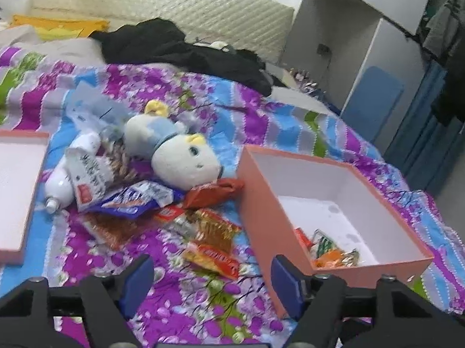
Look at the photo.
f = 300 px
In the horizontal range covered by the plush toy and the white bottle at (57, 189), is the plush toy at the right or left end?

right

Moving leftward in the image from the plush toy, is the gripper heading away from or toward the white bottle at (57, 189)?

toward

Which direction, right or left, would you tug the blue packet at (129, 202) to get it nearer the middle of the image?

right

